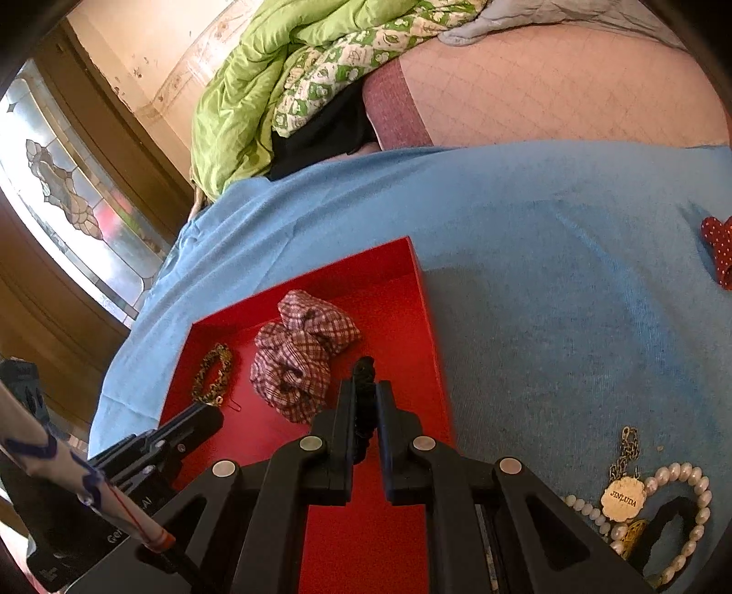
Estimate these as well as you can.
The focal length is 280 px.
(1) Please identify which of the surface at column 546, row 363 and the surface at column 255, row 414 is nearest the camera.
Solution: the surface at column 546, row 363
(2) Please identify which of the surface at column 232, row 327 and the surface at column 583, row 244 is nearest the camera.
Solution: the surface at column 583, row 244
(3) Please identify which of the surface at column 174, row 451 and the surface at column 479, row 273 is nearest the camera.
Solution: the surface at column 174, row 451
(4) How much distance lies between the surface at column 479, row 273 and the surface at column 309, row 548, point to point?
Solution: approx. 214mm
